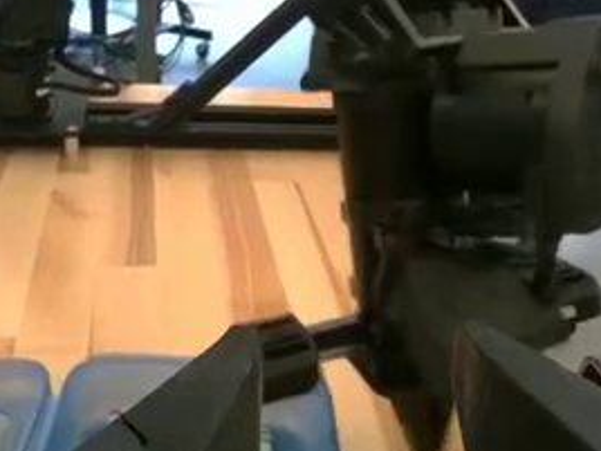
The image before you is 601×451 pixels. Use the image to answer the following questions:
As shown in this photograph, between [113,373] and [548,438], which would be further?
[113,373]

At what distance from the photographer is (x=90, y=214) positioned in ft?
1.965

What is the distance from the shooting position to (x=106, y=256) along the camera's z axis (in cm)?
54.7

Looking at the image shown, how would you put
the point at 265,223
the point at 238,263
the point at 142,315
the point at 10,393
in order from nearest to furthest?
the point at 10,393, the point at 142,315, the point at 238,263, the point at 265,223

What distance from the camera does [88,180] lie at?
65.2 cm

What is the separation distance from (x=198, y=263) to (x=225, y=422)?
1.580 feet

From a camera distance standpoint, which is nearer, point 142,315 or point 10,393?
point 10,393

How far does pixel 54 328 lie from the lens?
46.5 cm

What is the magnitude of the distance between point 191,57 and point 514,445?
130.62 inches

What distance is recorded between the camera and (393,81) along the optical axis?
298mm

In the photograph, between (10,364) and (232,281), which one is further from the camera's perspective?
(232,281)

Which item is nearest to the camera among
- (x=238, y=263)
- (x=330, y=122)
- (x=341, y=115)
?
(x=341, y=115)

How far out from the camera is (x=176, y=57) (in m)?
3.219

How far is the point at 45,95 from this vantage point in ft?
2.330

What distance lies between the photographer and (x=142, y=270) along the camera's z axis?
534mm

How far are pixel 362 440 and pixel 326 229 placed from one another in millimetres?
241

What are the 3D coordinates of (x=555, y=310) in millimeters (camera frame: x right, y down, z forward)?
(105, 35, 301)

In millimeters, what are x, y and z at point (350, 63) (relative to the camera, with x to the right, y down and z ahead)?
(21, -67, 304)

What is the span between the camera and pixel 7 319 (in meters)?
0.467

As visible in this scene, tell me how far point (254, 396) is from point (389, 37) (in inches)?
8.68

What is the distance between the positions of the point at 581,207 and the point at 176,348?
0.927ft

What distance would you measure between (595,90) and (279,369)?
17.1 centimetres

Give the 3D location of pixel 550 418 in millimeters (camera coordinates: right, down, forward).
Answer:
(25, 20, 74)
